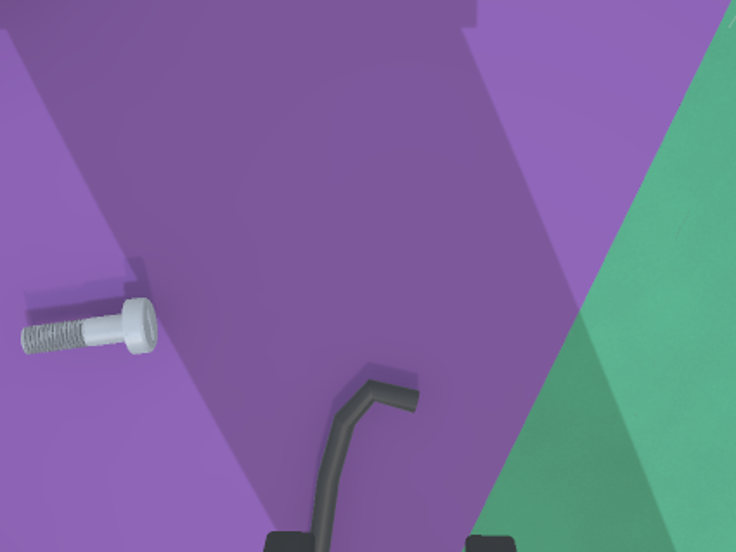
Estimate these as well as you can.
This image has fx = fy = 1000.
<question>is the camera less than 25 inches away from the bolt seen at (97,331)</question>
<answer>yes</answer>
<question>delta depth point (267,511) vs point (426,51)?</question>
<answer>around 1.6 inches</answer>
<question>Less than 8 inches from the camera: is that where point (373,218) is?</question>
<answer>no</answer>
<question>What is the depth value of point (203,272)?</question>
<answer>around 10.9 inches</answer>
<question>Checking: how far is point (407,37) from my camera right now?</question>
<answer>around 10.1 inches</answer>
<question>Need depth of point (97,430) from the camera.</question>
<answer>around 11.5 inches</answer>
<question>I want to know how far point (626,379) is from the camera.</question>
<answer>around 11.2 inches</answer>
